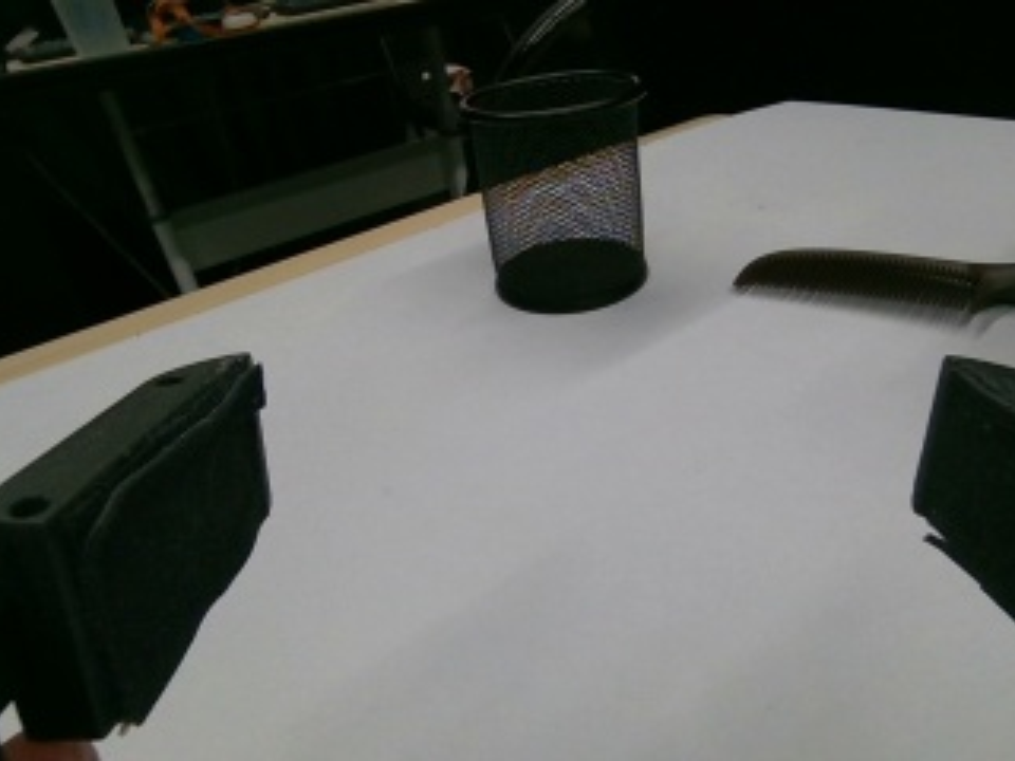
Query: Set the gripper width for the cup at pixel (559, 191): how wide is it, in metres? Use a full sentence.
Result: In reality, the cup at pixel (559, 191) is 0.073 metres wide.
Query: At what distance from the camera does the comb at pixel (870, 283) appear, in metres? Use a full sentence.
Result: From where the picture was taken, the comb at pixel (870, 283) is about 0.320 metres away.
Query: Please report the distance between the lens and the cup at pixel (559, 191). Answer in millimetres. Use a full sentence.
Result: The cup at pixel (559, 191) is at a depth of 317 millimetres.
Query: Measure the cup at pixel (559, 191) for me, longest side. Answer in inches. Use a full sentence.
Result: End to end, the cup at pixel (559, 191) spans about 4.7 inches.
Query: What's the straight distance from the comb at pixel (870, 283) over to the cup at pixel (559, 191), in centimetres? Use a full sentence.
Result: The Euclidean distance from the comb at pixel (870, 283) to the cup at pixel (559, 191) measures 15.1 centimetres.
